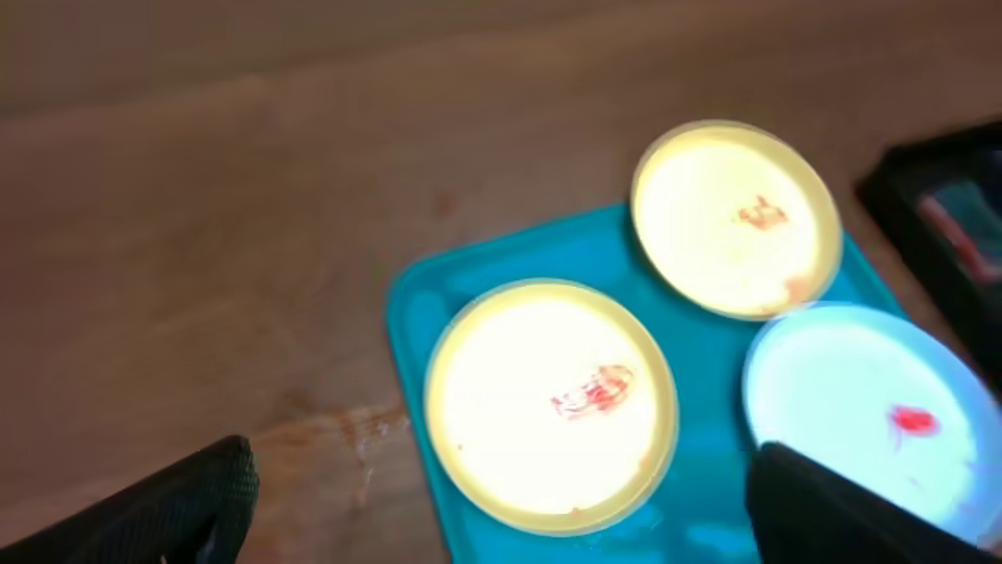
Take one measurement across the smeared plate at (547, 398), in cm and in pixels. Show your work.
True size ≈ 18.6 cm
Edges: (428, 408), (675, 408)
Apparent size = 675 - 428 = 247 px
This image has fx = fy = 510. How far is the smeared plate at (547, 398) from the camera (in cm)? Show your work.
Distance = focal length * true size / apparent size = 510 * 18.6 / 247 = 38.4 cm
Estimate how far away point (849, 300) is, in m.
0.445
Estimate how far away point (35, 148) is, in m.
0.465
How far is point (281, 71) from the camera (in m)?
0.518
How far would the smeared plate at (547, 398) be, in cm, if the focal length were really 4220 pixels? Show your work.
Distance = focal length * true size / apparent size = 4220 * 18.6 / 247 = 317.8 cm
